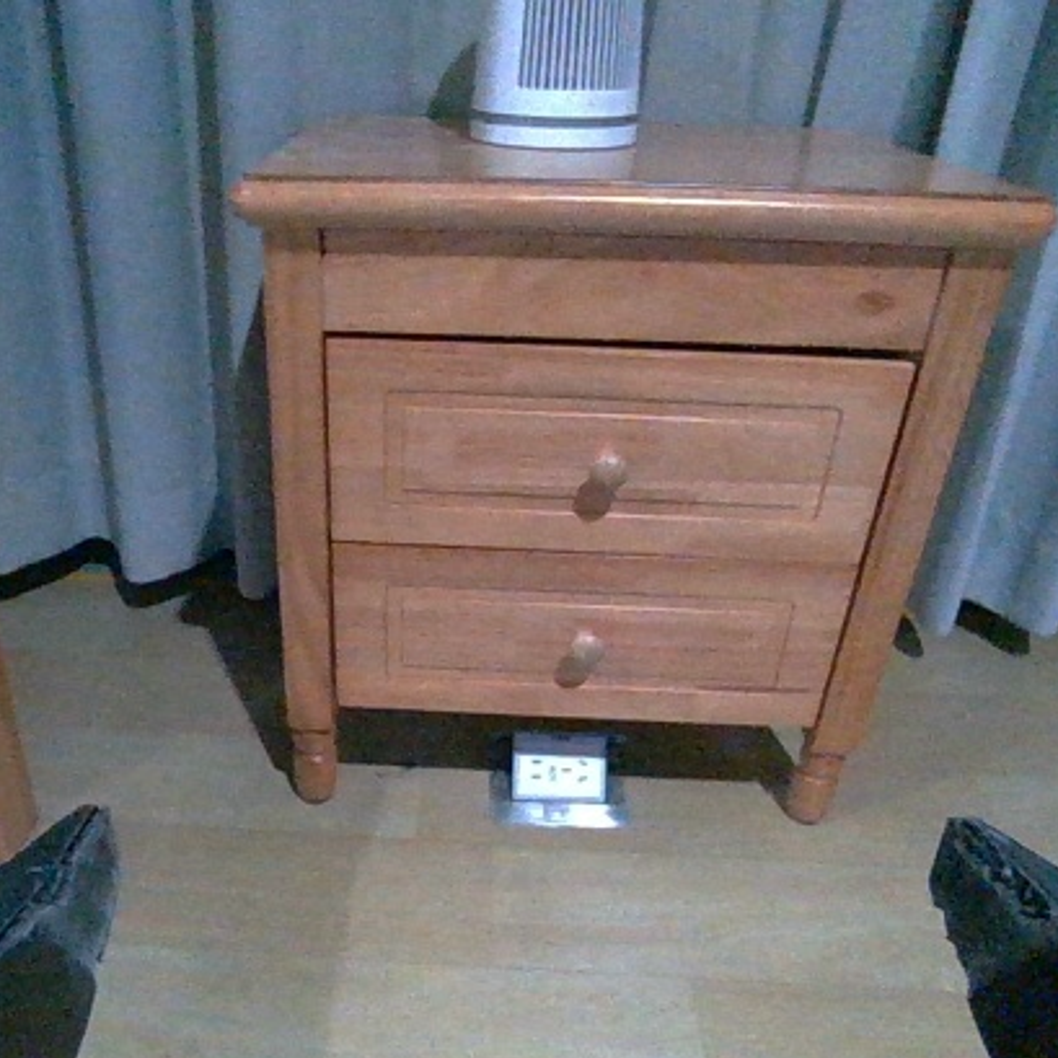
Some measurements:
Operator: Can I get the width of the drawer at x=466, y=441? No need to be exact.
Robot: 14 cm.
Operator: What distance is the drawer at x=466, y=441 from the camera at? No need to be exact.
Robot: 66 cm.
